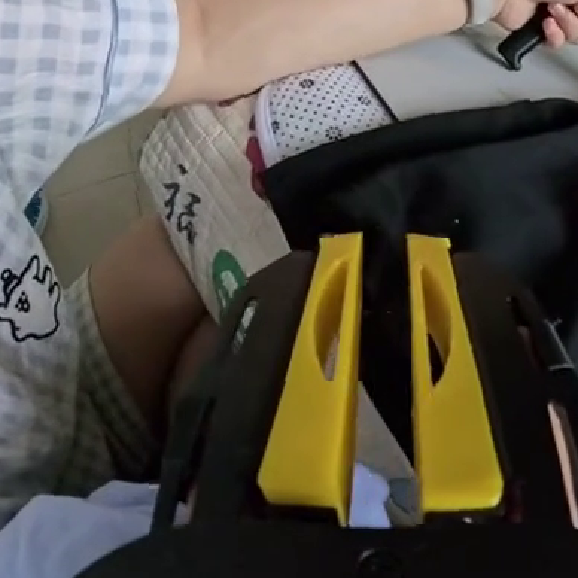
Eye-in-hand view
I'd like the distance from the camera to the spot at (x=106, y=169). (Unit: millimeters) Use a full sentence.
The spot at (x=106, y=169) sits 1022 millimeters from the camera.
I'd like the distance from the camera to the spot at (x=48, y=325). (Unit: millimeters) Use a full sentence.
The spot at (x=48, y=325) sits 298 millimeters from the camera.
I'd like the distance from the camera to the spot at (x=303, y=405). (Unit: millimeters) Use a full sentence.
The spot at (x=303, y=405) sits 75 millimeters from the camera.
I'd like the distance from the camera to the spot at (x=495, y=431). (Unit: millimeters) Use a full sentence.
The spot at (x=495, y=431) sits 64 millimeters from the camera.
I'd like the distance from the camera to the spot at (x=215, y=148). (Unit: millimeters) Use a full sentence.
The spot at (x=215, y=148) sits 284 millimeters from the camera.
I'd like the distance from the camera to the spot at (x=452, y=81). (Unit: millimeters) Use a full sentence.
The spot at (x=452, y=81) sits 282 millimeters from the camera.
